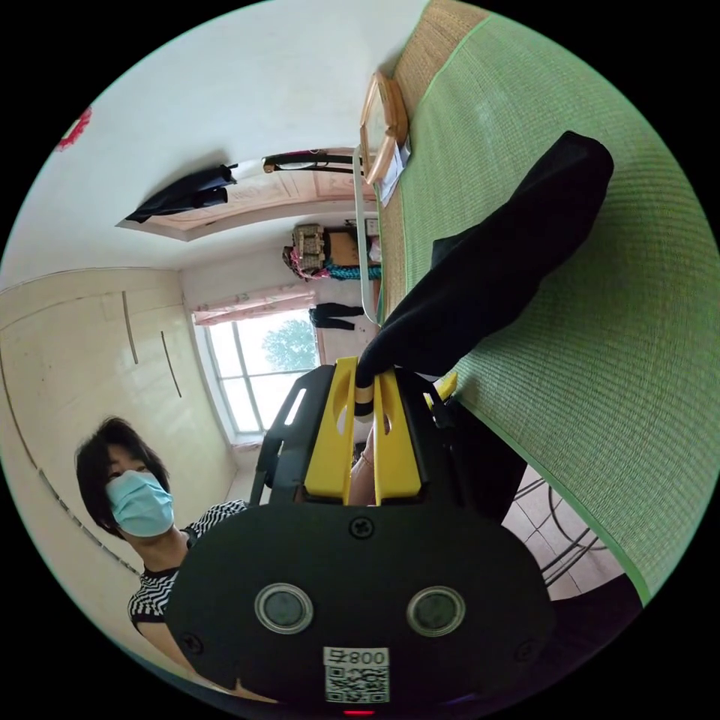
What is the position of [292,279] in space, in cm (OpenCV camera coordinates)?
(-88.9, -113.8, 247.2)

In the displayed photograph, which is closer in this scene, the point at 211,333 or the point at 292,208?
the point at 292,208

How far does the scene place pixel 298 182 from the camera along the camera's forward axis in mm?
1054

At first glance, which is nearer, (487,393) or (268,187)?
(487,393)

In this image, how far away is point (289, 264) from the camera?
211.3 cm

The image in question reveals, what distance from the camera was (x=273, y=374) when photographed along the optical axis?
3.192 metres

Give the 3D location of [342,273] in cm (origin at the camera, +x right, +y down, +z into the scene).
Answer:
(-21.8, -104.3, 217.1)

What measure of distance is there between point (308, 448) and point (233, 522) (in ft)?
0.118

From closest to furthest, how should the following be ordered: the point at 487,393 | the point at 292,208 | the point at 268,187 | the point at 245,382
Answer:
the point at 487,393 → the point at 268,187 → the point at 292,208 → the point at 245,382

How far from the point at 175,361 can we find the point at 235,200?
2.336m

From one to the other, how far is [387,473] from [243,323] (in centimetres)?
329.2

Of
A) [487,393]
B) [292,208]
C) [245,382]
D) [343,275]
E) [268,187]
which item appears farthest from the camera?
[245,382]

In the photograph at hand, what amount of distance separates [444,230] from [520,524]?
3.903ft

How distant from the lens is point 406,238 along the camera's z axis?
20.08 inches

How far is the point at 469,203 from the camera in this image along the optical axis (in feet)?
0.811

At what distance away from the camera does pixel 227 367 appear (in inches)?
118.99

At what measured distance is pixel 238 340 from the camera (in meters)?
2.856

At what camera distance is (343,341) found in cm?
294.0

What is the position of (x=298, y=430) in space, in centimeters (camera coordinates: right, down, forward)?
(-2.4, 2.4, 7.6)

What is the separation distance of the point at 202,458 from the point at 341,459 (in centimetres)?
372.6

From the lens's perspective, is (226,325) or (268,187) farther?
(226,325)

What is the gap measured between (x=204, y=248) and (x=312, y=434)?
277.6cm

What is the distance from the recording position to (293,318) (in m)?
2.831
